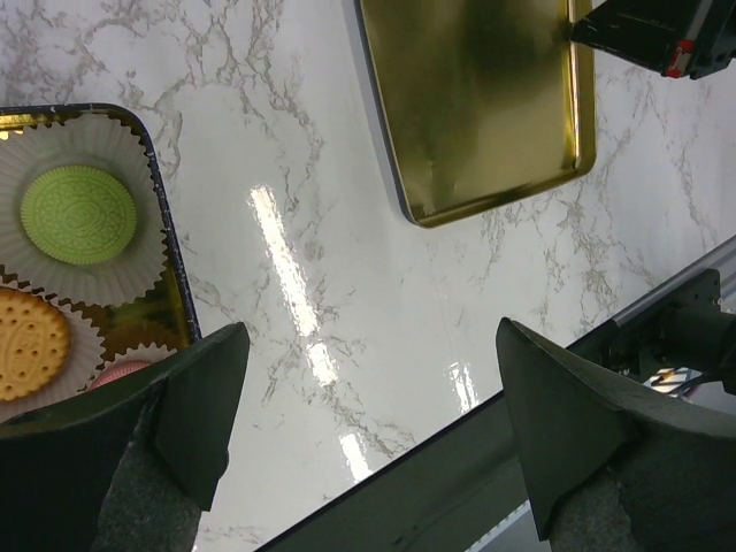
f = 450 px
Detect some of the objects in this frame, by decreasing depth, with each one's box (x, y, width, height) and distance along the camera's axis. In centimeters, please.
gold metal tray: [360, 0, 236, 227]; 31.4 cm
gold metal tray: [0, 103, 201, 257]; 21.1 cm
white paper baking cup: [85, 345, 92, 46]; 20.8 cm
white paper baking cup: [0, 299, 103, 124]; 20.1 cm
green round cookie: [21, 166, 116, 98]; 19.7 cm
brown round cracker: [0, 289, 70, 112]; 19.5 cm
white paper baking cup: [0, 114, 166, 192]; 19.1 cm

